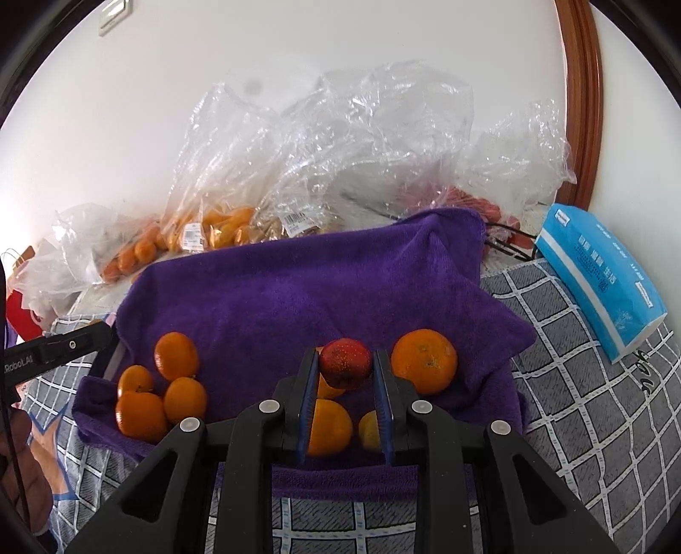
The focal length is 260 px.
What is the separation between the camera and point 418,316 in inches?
7.87

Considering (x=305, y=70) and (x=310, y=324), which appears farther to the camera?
(x=305, y=70)

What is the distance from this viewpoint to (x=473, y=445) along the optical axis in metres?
0.064

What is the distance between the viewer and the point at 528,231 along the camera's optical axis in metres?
0.269

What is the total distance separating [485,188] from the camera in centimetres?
28.4

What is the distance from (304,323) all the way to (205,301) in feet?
0.385

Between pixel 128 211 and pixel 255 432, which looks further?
pixel 128 211

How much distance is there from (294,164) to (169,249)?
246mm

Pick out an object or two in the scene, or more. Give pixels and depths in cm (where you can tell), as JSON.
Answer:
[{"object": "blue tissue pack", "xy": [600, 277]}, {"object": "large orange", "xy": [424, 362], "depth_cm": 14.0}, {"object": "small red fruit", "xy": [345, 362], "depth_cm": 11.0}]

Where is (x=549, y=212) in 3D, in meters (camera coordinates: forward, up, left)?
(0.196, 0.077, -0.204)

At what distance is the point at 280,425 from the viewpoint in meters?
0.074

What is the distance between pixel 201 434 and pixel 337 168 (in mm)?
246

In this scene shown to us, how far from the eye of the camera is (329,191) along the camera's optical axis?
256mm

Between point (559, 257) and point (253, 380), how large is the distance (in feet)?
0.961

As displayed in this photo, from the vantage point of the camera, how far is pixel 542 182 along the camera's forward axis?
0.274m

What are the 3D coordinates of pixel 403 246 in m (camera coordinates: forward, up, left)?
(0.236, 0.040, -0.053)

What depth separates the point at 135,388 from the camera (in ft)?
0.466
